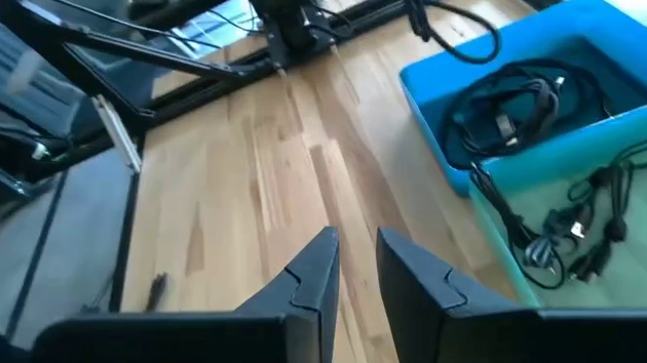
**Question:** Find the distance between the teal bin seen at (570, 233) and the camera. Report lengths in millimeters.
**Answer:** 318 millimeters

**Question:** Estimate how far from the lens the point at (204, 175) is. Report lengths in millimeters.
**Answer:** 559 millimeters

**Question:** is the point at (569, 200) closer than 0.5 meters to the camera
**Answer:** yes

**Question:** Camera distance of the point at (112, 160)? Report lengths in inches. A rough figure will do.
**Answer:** 88 inches

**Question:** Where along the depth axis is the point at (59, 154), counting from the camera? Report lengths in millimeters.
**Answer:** 722 millimeters

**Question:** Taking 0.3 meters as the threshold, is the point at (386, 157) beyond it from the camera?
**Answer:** yes

